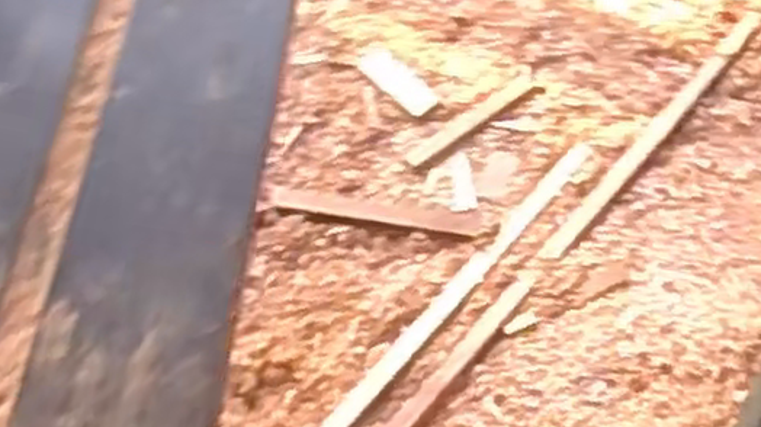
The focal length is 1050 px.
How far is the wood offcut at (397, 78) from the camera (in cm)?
154.8
